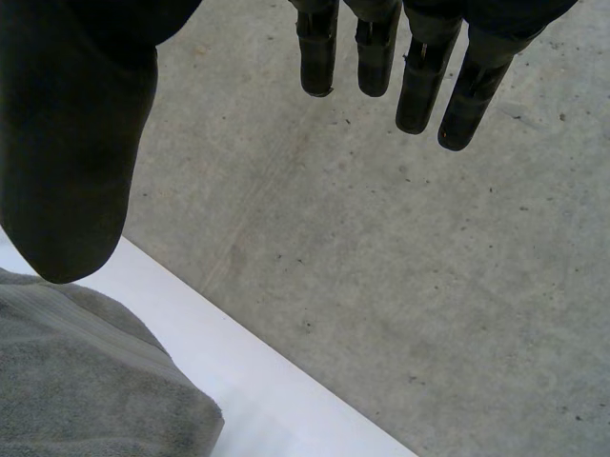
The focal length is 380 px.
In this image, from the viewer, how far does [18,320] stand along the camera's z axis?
39.4 centimetres

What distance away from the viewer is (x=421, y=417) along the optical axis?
63.8 centimetres

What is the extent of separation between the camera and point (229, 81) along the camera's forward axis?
71.6 centimetres

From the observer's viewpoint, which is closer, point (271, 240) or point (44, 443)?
point (44, 443)

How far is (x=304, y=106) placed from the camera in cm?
68.0

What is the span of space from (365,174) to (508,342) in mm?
360

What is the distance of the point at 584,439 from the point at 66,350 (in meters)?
0.740

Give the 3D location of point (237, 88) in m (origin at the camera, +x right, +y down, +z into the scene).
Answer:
(-0.121, -0.261, 0.711)

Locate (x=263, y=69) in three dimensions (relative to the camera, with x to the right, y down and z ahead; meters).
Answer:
(-0.071, -0.292, 0.698)

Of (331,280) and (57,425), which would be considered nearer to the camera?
(57,425)

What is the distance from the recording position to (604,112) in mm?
562

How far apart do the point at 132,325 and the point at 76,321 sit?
6.6 cm

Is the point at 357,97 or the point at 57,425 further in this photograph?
the point at 357,97

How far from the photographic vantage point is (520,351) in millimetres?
597

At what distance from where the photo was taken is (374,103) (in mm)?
648

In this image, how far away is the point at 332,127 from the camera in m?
0.668

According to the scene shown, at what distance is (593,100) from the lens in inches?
22.27

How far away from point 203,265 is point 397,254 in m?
0.369

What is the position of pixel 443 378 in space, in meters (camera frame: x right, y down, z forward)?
(0.239, 0.258, 0.628)

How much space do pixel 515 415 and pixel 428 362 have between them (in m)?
0.154

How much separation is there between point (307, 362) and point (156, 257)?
1.192 feet
